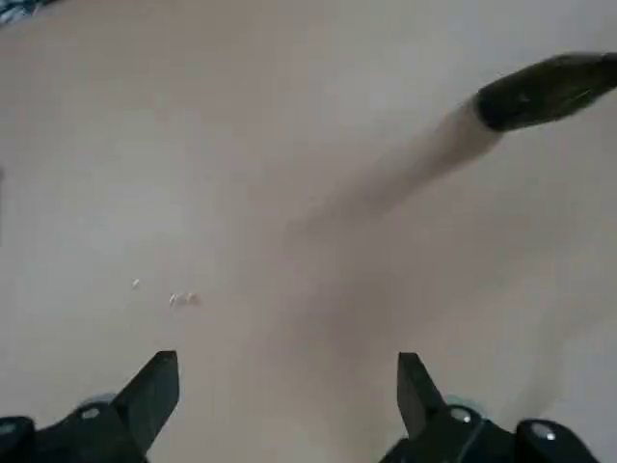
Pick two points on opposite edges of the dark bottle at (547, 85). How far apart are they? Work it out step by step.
True size ≈ 8.3 cm
Edge pixels: (539, 62), (560, 118)
Size in pixels = √((560 − 539)² + (118 − 62)²) = 60 px
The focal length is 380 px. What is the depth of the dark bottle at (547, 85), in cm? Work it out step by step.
Depth = focal length × true size / size in pixels = 380 × 8.3 / 60 = 52.6 cm
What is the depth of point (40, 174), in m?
0.523
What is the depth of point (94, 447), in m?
0.078
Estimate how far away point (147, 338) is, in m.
0.577
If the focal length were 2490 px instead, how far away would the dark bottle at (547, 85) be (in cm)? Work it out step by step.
Depth = focal length × true size / size in pixels = 2490 × 8.3 / 60 = 344.4 cm
